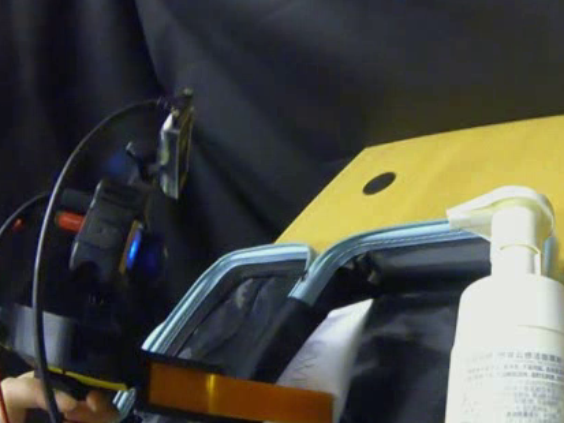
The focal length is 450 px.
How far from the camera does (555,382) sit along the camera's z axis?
0.315ft

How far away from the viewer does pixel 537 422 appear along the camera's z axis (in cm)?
8.9

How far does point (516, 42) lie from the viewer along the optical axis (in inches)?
19.31

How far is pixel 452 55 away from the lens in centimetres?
57.5
